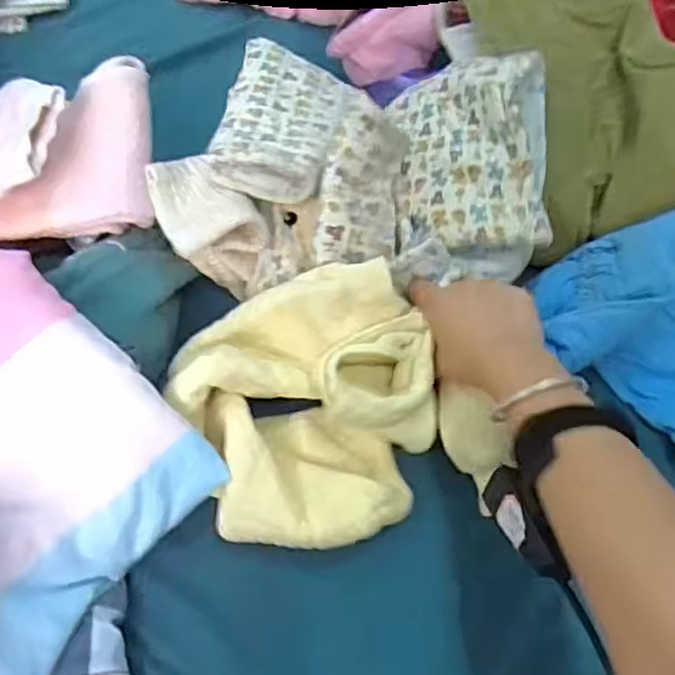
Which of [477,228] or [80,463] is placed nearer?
[80,463]

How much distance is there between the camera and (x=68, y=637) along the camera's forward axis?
1.416 feet

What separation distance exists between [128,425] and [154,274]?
0.510 feet

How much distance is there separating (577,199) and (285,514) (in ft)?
1.21

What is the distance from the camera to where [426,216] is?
0.57 metres

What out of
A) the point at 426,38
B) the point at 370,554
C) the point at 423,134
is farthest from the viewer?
the point at 426,38

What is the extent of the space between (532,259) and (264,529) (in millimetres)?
326

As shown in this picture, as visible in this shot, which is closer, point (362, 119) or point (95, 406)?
point (95, 406)

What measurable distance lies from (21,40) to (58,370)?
70.3 centimetres

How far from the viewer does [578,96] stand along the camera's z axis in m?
0.62

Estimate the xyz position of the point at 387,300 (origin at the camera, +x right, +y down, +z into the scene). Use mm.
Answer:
(38, -28, 512)

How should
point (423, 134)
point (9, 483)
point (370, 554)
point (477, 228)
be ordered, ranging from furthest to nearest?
1. point (423, 134)
2. point (477, 228)
3. point (370, 554)
4. point (9, 483)

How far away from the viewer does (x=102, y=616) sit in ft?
1.48

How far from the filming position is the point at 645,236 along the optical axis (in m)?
0.54

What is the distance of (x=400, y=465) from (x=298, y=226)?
224 millimetres

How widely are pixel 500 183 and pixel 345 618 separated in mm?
352

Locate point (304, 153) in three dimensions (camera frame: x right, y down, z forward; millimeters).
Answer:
(-28, -153, 565)

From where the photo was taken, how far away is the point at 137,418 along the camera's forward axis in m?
0.47

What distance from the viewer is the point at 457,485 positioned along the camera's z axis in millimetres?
506

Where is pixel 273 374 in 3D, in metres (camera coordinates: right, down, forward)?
(-0.048, 0.028, 0.516)

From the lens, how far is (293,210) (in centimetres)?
58.8

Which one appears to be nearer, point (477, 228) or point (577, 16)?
point (477, 228)

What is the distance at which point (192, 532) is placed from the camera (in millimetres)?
492
